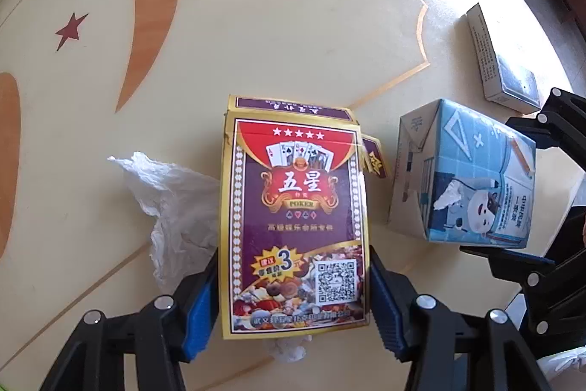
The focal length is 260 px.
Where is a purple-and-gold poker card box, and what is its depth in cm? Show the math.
Location: (292, 220)
Endpoints: (220, 218), (366, 218)
Span in pixels = 366 - 220 = 146 px
Real span ≈ 5.7 cm
Depth = focal length × real span / span in pixels = 260 × 5.7 / 146 = 10.2 cm
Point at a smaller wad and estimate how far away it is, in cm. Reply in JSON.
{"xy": [290, 351], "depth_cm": 11.5}
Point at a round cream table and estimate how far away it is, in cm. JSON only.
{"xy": [254, 19], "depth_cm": 13.8}
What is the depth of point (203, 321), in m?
0.08
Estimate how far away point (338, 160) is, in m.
0.11
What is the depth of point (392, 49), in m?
0.15
